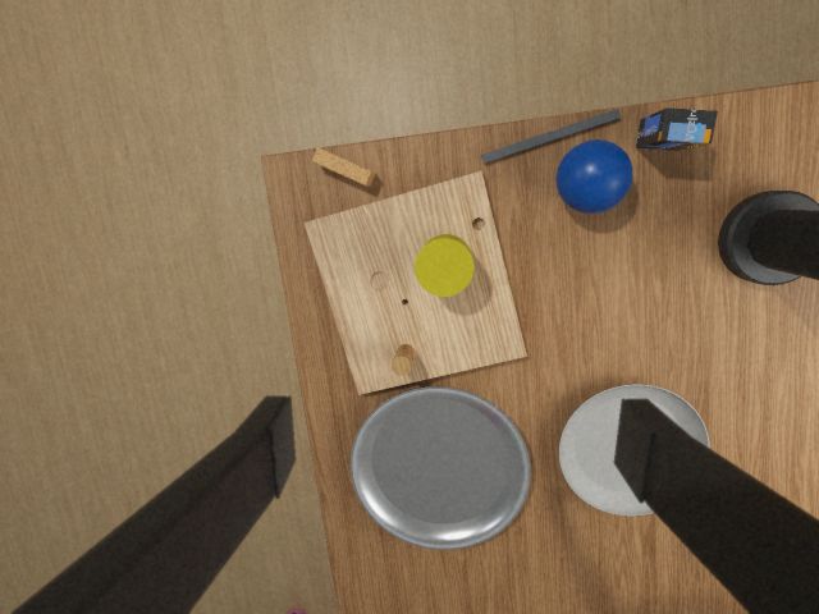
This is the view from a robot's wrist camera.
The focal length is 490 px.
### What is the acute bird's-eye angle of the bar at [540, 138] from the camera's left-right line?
18 degrees

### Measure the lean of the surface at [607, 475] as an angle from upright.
90 degrees

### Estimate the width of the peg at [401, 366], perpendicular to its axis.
2cm

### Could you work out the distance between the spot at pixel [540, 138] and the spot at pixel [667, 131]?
11cm

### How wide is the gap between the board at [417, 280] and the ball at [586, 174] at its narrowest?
7cm

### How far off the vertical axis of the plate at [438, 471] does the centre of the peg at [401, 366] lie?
14cm

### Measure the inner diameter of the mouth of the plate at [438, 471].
20cm

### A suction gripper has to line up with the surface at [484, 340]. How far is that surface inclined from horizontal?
0 degrees

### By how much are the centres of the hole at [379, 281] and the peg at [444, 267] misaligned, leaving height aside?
7cm

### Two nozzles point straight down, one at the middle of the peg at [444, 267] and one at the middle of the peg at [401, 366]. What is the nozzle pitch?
11cm

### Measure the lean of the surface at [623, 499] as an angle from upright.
61 degrees

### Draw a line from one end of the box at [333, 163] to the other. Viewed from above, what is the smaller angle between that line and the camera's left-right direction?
24 degrees

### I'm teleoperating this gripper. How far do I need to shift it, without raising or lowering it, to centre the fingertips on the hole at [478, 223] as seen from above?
5cm

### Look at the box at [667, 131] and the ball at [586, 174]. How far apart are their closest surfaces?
2cm

